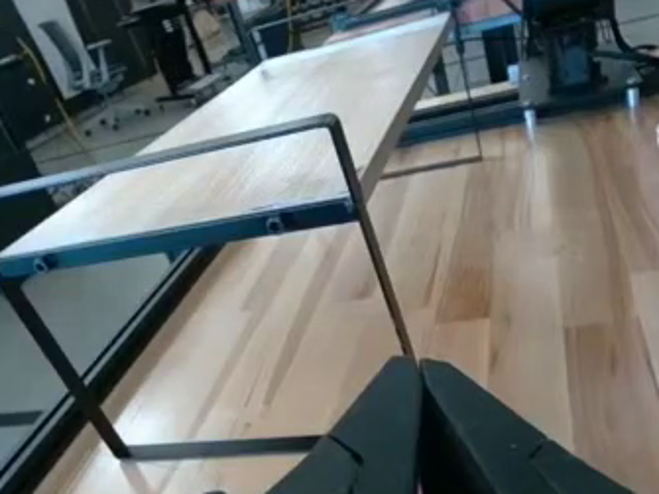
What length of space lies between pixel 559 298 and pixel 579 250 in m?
0.060

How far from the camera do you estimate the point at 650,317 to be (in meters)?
0.356

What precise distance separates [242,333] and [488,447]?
1.390 ft

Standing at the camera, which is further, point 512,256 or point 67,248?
point 512,256

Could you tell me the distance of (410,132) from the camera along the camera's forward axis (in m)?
0.758

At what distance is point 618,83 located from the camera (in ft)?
2.173

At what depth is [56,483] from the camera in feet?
1.291

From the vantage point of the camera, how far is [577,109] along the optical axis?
681 mm

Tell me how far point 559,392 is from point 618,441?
4.5 cm

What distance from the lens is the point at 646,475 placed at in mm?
268

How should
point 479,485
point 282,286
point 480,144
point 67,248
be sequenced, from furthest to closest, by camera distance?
point 480,144, point 282,286, point 67,248, point 479,485

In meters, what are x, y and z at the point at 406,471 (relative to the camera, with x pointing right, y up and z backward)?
(0.008, -0.023, -0.065)

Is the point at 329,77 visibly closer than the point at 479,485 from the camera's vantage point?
No

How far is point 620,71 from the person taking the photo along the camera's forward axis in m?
0.678

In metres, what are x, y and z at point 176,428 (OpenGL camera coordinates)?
(-0.097, -0.115, -0.404)

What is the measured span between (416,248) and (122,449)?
10.48 inches

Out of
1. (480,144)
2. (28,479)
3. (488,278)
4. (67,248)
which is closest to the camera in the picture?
(67,248)

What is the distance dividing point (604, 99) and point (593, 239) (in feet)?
0.940

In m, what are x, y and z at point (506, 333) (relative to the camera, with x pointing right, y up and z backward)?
(0.110, -0.053, -0.386)

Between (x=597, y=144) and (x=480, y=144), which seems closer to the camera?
(x=597, y=144)

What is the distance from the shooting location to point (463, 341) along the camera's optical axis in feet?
1.283

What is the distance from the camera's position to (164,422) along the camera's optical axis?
41.4 centimetres

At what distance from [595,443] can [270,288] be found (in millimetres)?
304
